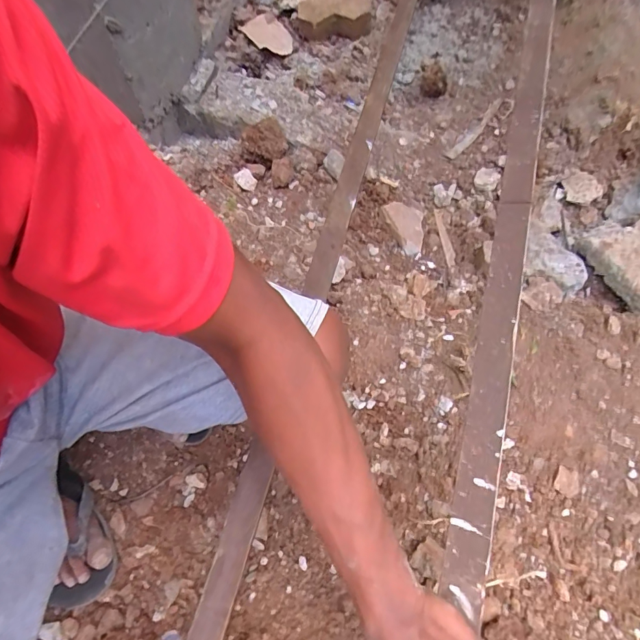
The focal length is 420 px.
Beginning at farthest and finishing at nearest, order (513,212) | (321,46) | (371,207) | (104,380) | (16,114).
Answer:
(321,46)
(371,207)
(513,212)
(104,380)
(16,114)

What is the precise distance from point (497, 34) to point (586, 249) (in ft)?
2.104

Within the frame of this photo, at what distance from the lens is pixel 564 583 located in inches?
19.53

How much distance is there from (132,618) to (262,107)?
1026 mm

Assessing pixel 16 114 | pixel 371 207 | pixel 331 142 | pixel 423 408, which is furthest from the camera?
pixel 331 142

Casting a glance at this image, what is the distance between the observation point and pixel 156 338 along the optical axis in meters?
0.393

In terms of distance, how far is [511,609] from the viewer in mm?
484

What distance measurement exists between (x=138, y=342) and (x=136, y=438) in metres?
0.366

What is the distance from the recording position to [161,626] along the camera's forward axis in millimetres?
584

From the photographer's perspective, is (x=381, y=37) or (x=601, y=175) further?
(x=381, y=37)

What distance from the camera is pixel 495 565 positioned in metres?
0.500

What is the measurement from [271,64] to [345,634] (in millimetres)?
1268

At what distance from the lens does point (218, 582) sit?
18.38 inches

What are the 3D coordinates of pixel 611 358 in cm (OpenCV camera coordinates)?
(47.1, 6.3, 68.2)

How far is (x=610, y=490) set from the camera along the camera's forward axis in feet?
1.836

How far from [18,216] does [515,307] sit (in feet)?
1.419

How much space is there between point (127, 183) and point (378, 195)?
2.522 ft

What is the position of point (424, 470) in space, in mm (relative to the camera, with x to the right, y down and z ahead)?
(145, 208, 584)

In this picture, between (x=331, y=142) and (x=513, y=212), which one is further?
(x=331, y=142)

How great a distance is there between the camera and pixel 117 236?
0.215 meters

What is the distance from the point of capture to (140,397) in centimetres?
42.0

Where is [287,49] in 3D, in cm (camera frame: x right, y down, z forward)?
(-9.1, -75.7, 118.2)

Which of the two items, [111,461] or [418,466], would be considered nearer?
[418,466]
